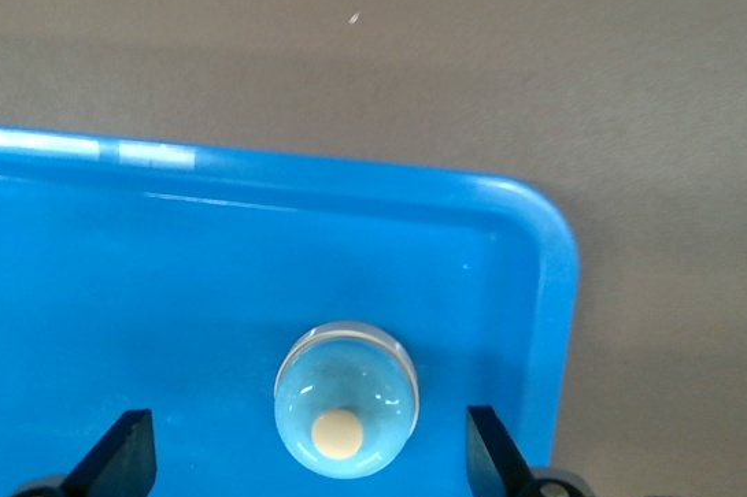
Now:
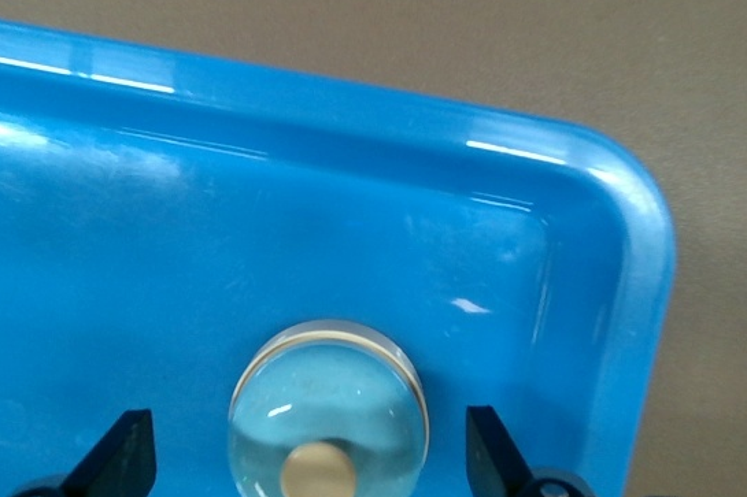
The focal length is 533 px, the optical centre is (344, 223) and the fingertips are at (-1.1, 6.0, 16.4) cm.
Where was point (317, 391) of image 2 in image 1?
[333, 375]
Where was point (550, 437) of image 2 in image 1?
[503, 387]
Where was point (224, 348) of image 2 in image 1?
[267, 346]
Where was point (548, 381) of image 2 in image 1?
[499, 348]
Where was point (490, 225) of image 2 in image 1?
[449, 242]
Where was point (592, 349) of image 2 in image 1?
[525, 329]
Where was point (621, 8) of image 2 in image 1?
[539, 72]
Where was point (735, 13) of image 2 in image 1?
[626, 68]
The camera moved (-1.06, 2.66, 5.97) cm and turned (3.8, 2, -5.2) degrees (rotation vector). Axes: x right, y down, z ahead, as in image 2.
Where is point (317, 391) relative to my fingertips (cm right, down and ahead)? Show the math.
Same point in image 1: (333, 375)
Lens distortion: small
Corrected for the turn = (333, 375) rotated by (-3.8, -2, 5.2) degrees = (298, 412)
Disparity in y = 412 − 391 = 21 px
Pixels from centre = 412 − 223 = 189 px
Depth = (focal length × move down − pixels from centre × move ahead) ÷ disparity = (533 × 2.66 − 189 × 5.97) ÷ 21 = (1417.78 − 1128.33) ÷ 21 = 289.45 ÷ 21 = 13.8 cm
Right of the camera = (x − centre x) × depth ÷ focal length = (317 − 344) × 13.8 ÷ 533 = -0.7 cm
Down from the camera = (y − centre y) × depth ÷ focal length = (391 − 223) × 13.8 ÷ 533 = 4.3 cm
From the fingertips = (right, down, depth) − fingertips = (-0.7, 4.3, 13.8) − (-1.1, 6.0, 16.4) = (0.4, -1.7, -2.6) cm
Would closing now pinch that exact spot? no
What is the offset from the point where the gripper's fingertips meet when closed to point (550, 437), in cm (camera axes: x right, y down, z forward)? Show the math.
Same point in image 1: (503, 387)
Lens distortion: small
Corrected for the turn = (503, 387) rotated by (-3.8, -2, 5.2) degrees = (469, 438)
Disparity in x = 469 − 550 = -81 px
Pixels from centre = 469 − 344 = 125 px
Depth = (focal length × move right − pixels from centre × move ahead) ÷ disparity = (533 × (-1.06) − 125 × 5.97) ÷ (-81) = (-564.98 − 746.25) ÷ (-81) = -1311.23 ÷ (-81) = 16.2 cm
Right of the camera = (x − centre x) × depth ÷ focal length = (550 − 344) × 16.2 ÷ 533 = 6.3 cm
Down from the camera = (y − centre y) × depth ÷ focal length = (437 − 223) × 16.2 ÷ 533 = 6.5 cm
From the fingertips = (right, down, depth) − fingertips = (6.3, 6.5, 16.2) − (-1.1, 6.0, 16.4) = (7.4, 0.5, -0.2) cm
Would closing now pinch that exact spot? no
